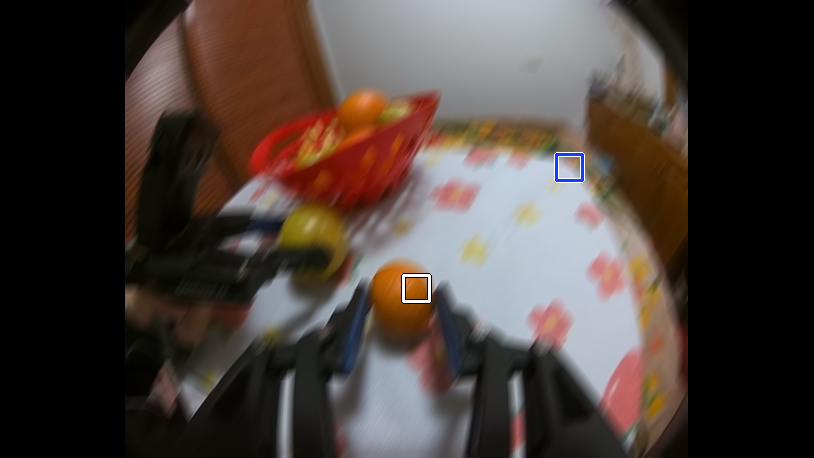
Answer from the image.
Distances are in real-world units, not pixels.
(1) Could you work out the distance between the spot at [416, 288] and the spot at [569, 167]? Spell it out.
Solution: Thirty centimetres.
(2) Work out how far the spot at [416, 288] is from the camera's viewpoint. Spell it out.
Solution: Eleven centimetres.
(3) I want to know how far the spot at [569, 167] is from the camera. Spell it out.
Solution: Twenty-four centimetres.
